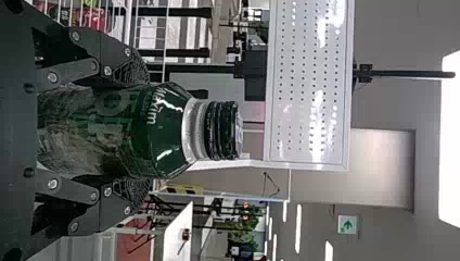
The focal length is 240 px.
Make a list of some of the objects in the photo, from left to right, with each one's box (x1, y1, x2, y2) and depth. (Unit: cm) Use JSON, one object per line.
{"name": "black metal pole", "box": [108, 8, 213, 18], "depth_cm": 175.2}
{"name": "black metal pole", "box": [138, 48, 210, 58], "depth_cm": 176.5}
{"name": "black metal pole", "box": [146, 63, 234, 74], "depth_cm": 146.9}
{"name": "white table", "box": [163, 201, 193, 261], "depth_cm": 140.3}
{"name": "white perforated metal panel", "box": [264, 0, 354, 170], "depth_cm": 53.7}
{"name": "green exit sign", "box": [337, 215, 358, 235], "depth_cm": 296.0}
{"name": "black metal pole", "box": [354, 70, 456, 79], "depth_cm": 138.3}

